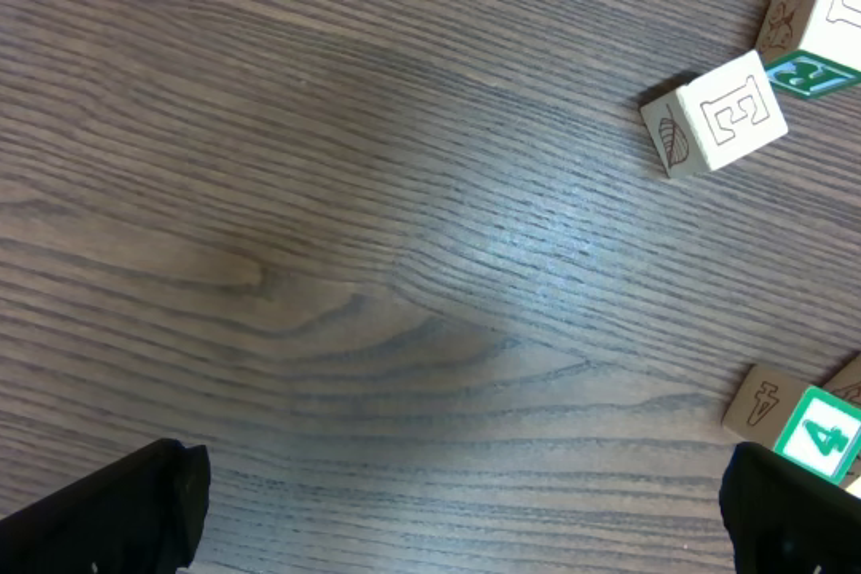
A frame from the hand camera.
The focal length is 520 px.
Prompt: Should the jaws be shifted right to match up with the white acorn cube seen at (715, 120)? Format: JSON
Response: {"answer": true}

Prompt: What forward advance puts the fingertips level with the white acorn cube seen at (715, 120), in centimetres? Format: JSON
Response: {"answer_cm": 10.9}

